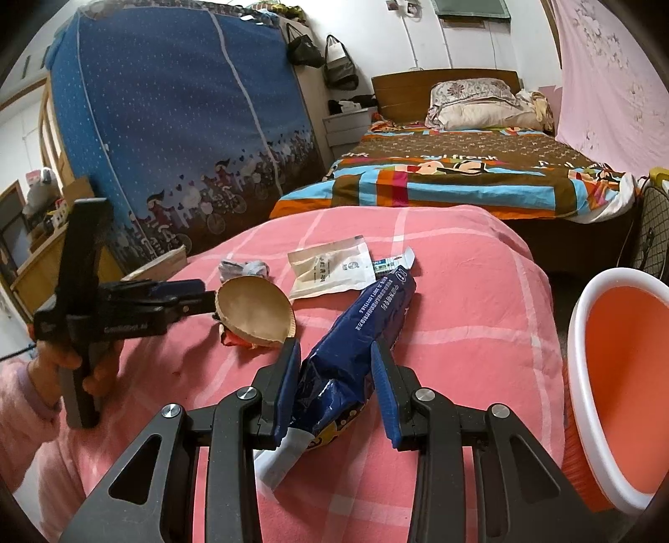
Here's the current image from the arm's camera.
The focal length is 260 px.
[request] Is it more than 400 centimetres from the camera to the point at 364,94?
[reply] no
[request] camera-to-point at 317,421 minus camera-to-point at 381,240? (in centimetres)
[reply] -13.8 centimetres
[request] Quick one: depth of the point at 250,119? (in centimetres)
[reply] 108.4 centimetres
